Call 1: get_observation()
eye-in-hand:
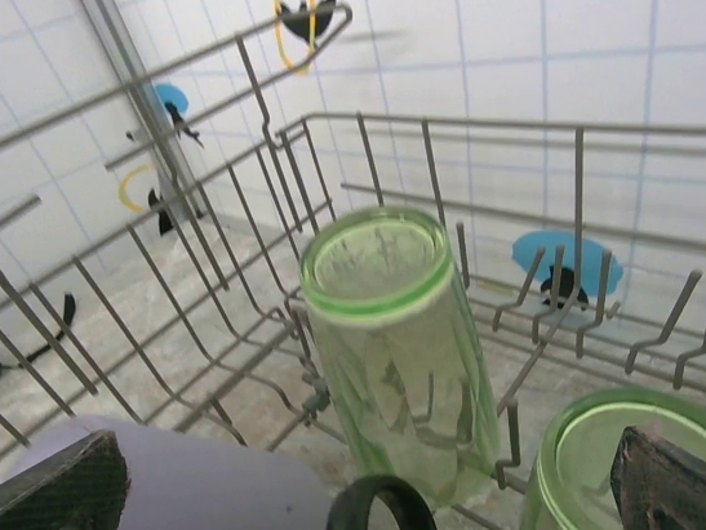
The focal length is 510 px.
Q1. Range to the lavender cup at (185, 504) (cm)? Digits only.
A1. 17.7

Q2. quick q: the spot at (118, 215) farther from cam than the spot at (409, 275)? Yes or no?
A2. yes

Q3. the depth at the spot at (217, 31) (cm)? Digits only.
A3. 53.5

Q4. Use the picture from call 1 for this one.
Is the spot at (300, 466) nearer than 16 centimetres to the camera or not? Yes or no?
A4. no

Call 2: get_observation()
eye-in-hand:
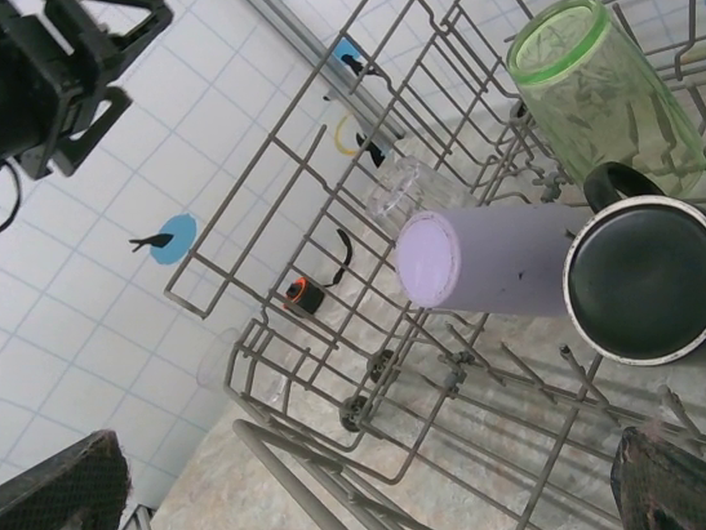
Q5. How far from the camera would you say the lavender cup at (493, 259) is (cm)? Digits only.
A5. 29.0

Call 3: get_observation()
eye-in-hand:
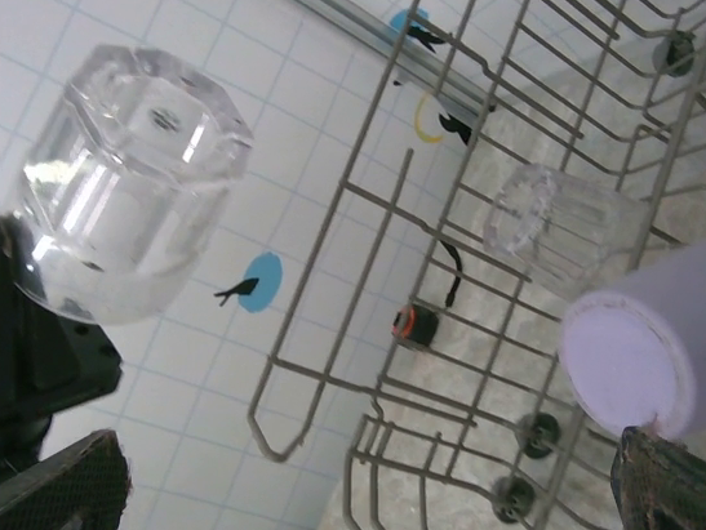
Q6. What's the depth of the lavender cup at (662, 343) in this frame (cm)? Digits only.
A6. 17.1

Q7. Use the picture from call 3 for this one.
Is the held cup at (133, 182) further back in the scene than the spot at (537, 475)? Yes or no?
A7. no

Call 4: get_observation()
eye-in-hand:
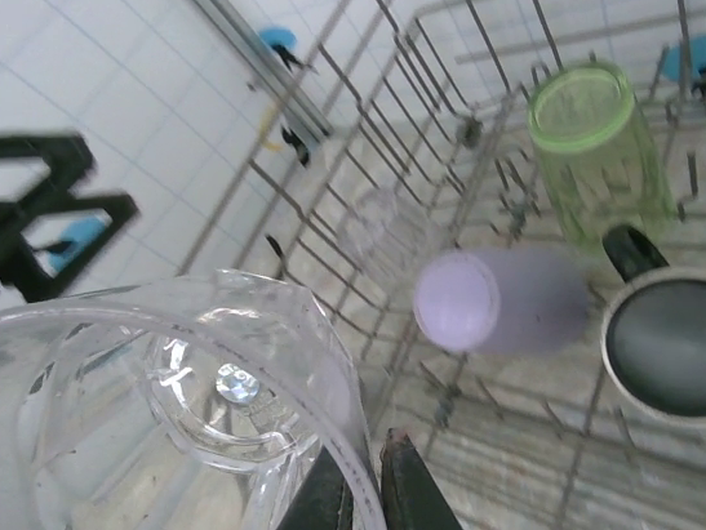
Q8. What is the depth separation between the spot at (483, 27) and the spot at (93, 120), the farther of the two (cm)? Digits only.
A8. 10.0

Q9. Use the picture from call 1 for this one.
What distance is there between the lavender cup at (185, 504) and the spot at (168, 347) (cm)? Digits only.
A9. 33.9

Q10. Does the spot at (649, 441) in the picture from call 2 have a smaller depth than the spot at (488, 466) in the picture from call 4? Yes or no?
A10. yes

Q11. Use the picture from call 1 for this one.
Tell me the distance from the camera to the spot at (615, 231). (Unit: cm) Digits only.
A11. 36.0

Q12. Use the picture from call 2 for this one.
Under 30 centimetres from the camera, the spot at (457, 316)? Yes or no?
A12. no

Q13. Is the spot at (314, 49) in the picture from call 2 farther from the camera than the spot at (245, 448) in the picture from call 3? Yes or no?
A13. yes

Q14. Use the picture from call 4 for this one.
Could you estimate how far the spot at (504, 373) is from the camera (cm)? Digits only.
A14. 42.9

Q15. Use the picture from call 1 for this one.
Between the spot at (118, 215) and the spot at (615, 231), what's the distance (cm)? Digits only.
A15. 63.8

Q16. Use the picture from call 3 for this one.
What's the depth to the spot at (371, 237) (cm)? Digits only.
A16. 73.2

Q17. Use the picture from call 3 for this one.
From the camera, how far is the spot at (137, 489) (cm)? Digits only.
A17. 64.0

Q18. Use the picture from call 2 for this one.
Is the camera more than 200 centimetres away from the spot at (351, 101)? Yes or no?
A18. no

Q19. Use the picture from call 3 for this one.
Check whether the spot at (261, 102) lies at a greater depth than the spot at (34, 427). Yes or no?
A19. yes

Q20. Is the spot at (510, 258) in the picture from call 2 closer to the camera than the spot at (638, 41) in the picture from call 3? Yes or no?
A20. yes

